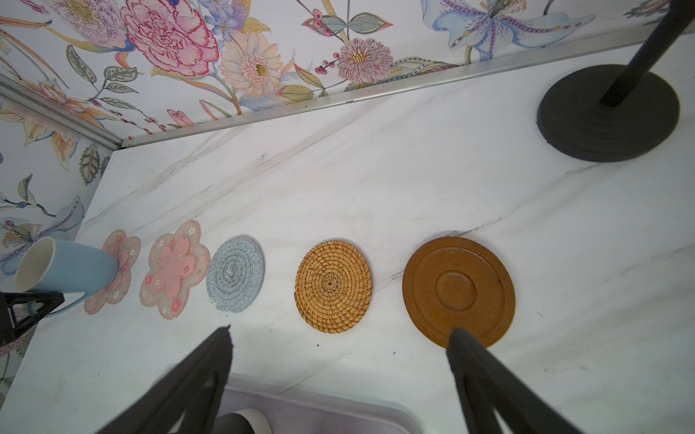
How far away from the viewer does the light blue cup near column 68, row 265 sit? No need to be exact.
0.40m.
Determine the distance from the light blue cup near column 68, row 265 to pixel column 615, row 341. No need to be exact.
0.72m.
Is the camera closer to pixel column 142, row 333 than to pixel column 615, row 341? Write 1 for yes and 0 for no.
0
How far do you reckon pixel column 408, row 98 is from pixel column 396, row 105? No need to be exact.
0.02m.
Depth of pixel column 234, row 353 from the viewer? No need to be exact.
0.33m.
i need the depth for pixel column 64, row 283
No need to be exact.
0.40m.
